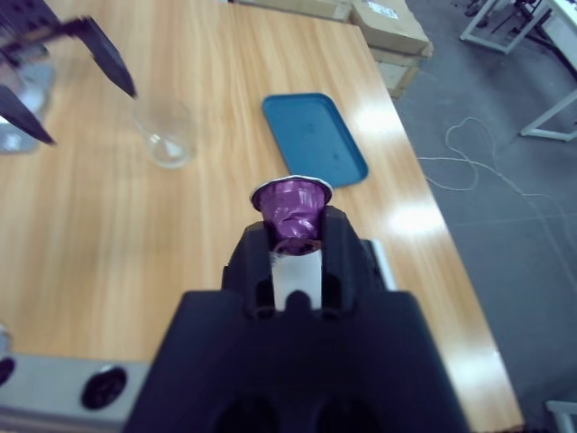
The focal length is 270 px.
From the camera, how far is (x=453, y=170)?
73.34 inches

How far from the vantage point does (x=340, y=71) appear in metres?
0.679

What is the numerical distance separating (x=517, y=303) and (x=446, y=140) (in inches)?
47.03

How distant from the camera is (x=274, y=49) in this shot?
64.3 cm

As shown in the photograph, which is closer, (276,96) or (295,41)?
(276,96)

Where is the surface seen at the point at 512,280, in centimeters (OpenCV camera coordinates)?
(130.2, 31.0, 159.7)

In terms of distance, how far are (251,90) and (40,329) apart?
1.738 ft

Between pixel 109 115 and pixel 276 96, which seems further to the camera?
pixel 276 96

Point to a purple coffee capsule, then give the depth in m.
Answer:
(289, 209), 0.115 m

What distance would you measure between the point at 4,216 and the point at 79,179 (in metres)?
0.101

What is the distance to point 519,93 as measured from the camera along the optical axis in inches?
105.50

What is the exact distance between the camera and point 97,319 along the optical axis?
33.0 centimetres

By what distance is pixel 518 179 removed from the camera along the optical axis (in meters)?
2.049

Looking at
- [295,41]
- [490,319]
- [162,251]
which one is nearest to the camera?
[162,251]

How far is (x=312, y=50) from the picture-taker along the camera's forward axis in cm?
68.1

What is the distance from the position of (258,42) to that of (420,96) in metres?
1.950

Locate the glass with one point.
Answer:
[167, 133]

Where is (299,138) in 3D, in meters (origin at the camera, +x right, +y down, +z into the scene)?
(0.007, -0.185, 0.546)

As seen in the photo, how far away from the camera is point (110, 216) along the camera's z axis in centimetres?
38.5
